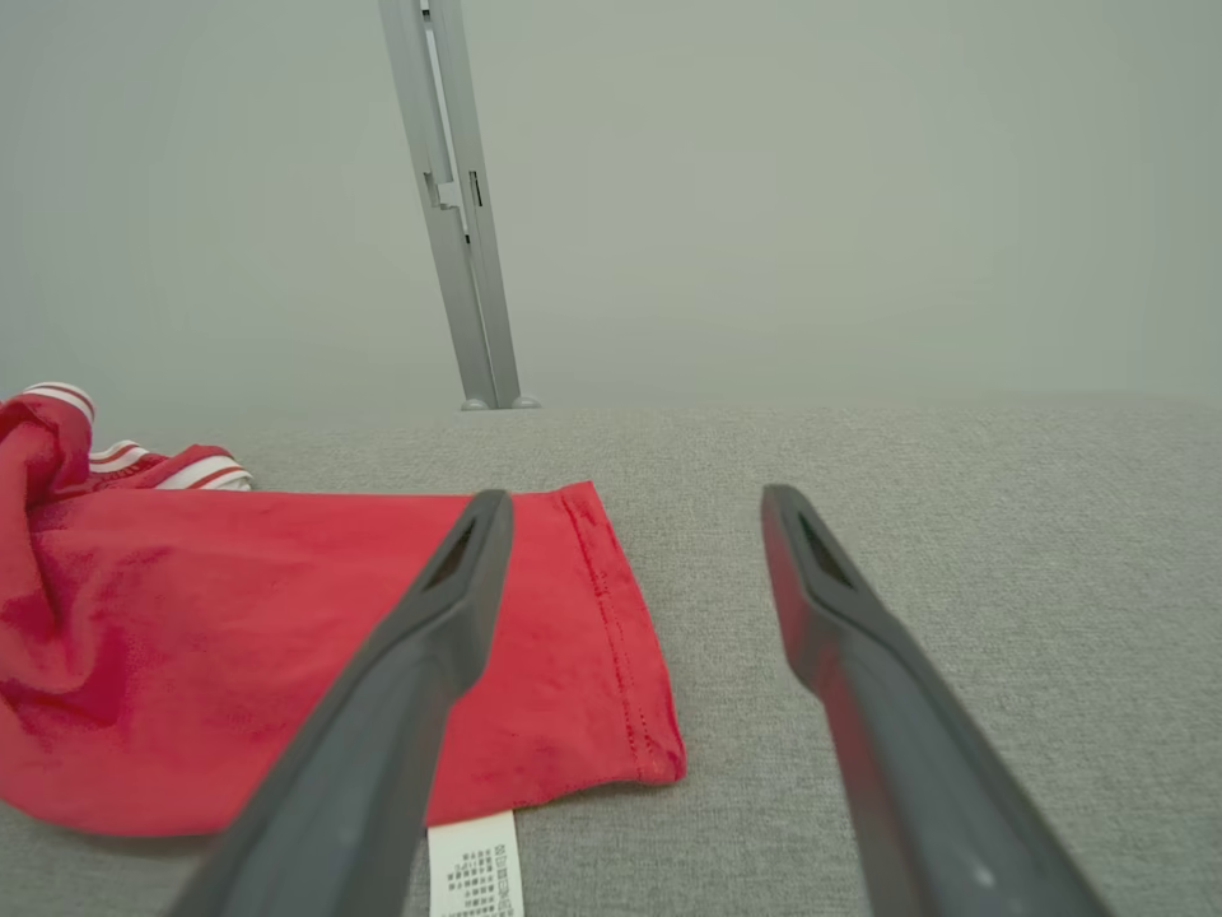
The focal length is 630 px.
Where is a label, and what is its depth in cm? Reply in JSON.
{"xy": [475, 874], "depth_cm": 18.2}
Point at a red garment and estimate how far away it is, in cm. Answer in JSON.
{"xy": [135, 619], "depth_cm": 23.5}
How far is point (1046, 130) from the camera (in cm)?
60.3
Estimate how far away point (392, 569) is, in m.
0.266
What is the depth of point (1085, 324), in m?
0.692
